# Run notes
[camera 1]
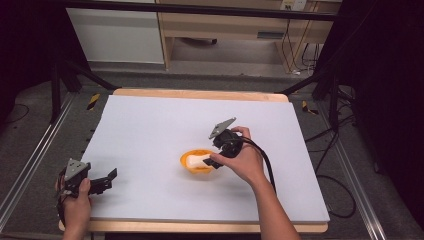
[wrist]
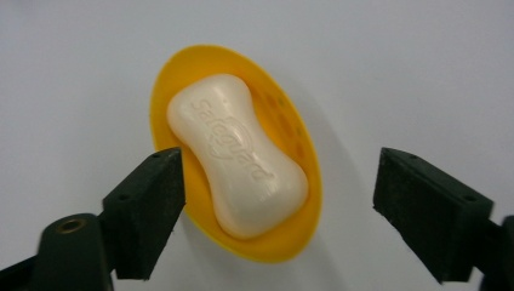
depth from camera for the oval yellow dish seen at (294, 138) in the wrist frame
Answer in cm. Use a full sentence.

Along the camera's viewing axis, the oval yellow dish seen at (294, 138) in the wrist frame is 14.3 cm out.

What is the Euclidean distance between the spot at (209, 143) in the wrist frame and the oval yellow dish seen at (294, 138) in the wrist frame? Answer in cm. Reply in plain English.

Straight-line distance, the spot at (209, 143) in the wrist frame to the oval yellow dish seen at (294, 138) in the wrist frame: 4.6 cm.

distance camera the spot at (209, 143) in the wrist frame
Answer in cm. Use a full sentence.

Looking through the camera, the spot at (209, 143) in the wrist frame is about 13.6 cm away.

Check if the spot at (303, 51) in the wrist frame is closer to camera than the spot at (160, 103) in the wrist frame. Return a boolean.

false

